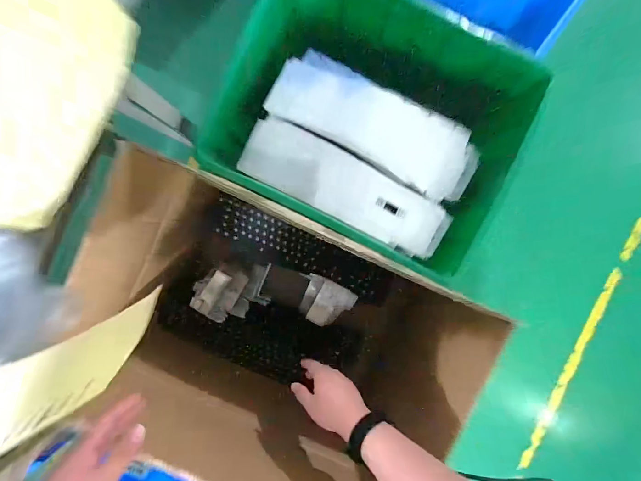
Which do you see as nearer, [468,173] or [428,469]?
[428,469]

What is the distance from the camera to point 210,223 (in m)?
0.81

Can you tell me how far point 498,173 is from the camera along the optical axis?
0.69 meters

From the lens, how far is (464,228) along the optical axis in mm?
701

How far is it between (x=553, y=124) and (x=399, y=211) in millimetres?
537

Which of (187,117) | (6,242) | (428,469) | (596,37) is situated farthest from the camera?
(596,37)

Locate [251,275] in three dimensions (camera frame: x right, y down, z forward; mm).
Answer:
(-179, 90, 866)

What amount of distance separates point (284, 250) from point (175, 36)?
0.48 meters

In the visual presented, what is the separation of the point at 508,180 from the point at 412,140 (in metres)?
0.21

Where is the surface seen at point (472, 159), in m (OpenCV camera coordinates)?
(0.342, -0.182, 0.750)

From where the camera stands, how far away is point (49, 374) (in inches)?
8.32

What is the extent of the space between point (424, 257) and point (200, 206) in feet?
1.74

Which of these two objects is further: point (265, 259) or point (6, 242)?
point (265, 259)

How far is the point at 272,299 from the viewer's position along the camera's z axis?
0.89 m

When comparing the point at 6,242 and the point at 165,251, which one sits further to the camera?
the point at 165,251

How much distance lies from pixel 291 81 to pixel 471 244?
51.8cm

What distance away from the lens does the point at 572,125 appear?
0.83m

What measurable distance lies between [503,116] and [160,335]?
89.2 cm

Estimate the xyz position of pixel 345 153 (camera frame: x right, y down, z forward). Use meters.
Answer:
(0.056, -0.195, 0.742)

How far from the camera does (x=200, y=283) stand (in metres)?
0.80

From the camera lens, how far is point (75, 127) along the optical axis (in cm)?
18.1

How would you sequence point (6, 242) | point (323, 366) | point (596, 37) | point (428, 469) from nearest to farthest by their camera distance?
point (6, 242), point (428, 469), point (323, 366), point (596, 37)

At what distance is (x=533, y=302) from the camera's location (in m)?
0.61
